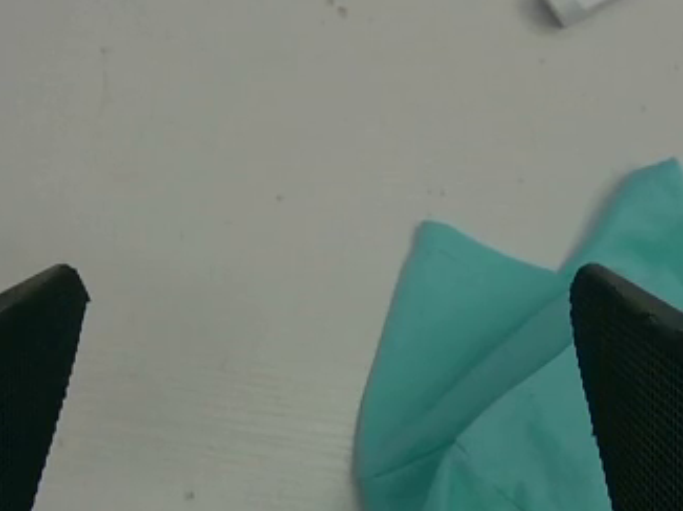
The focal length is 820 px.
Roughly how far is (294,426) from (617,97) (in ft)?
0.992

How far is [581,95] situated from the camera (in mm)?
517

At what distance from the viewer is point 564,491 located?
35.3 cm

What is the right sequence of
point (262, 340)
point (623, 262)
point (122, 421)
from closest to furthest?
point (122, 421) < point (262, 340) < point (623, 262)

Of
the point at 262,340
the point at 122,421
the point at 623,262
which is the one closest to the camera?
the point at 122,421

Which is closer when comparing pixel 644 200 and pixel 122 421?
pixel 122 421

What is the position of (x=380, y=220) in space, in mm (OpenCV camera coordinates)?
(21, -20, 448)

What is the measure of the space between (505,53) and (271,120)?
0.166 m

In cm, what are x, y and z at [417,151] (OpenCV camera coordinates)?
(4.4, -6.0, 46.9)

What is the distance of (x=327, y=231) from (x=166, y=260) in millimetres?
86

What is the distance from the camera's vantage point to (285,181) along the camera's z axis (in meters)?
0.442

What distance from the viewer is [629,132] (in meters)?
0.517

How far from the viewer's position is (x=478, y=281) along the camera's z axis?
44.8 centimetres

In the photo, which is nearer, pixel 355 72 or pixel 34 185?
pixel 34 185

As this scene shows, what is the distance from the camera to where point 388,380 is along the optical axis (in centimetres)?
41.7

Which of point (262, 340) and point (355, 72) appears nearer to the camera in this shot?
point (262, 340)

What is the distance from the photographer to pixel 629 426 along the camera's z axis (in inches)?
4.65

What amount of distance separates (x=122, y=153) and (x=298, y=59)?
11.7 cm

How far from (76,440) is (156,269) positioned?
0.286 feet

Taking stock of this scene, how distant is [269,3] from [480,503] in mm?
302

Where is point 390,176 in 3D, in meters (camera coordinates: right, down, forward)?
(0.028, -0.045, 0.459)

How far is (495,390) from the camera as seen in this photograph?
1.230 ft

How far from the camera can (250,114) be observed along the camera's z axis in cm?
45.0
